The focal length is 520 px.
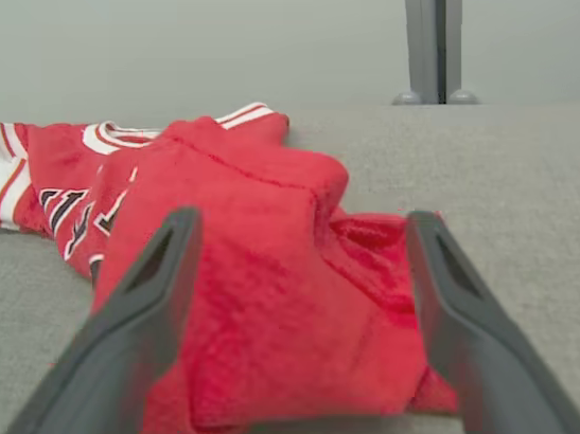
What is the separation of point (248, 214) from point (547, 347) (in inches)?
4.73

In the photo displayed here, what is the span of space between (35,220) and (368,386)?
0.23 metres

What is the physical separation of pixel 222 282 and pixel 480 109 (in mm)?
266

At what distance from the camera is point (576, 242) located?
0.747ft

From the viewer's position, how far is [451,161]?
30.1 centimetres

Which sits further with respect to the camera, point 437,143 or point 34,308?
point 437,143

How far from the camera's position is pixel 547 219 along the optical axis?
24.3 cm

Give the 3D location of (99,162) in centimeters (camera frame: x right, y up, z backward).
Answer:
(-12.9, 3.7, -35.6)

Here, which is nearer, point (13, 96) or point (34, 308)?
point (34, 308)

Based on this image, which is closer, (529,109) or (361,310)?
(361,310)

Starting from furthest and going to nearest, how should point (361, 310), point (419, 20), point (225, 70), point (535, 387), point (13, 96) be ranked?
point (13, 96) → point (225, 70) → point (419, 20) → point (361, 310) → point (535, 387)

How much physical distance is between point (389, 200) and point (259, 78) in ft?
1.66

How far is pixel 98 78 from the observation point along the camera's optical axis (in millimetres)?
824

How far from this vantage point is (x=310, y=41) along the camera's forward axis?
2.230 ft

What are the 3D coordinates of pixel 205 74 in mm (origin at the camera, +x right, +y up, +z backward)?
(-123, 209, -758)

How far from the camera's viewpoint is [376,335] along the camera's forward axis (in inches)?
6.70

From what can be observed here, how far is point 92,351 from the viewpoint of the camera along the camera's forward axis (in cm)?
7.6

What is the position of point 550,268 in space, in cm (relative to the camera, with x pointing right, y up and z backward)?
(11.1, -2.2, -21.8)

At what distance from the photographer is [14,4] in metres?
0.79

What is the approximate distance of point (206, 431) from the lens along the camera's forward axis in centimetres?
16.5

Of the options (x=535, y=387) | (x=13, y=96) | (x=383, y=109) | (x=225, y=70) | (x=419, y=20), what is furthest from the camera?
(x=13, y=96)

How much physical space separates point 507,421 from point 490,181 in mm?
230

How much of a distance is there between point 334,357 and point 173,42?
677 mm
